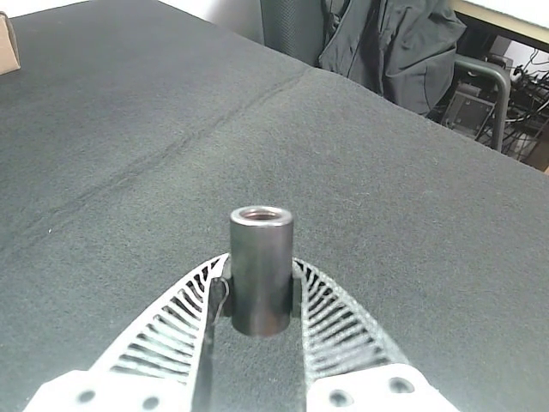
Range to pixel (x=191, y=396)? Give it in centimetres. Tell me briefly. It's about 7.9 cm away.
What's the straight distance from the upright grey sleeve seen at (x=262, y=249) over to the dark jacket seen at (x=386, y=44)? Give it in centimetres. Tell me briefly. approx 76.0 cm
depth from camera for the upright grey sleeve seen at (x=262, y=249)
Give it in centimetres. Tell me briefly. Maybe 11.6 cm.
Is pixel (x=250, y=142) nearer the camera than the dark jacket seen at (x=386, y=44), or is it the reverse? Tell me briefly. Pixel (x=250, y=142).
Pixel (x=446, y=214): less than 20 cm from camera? no
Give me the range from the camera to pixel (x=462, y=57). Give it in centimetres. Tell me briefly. Somewhere near 89.6 cm.
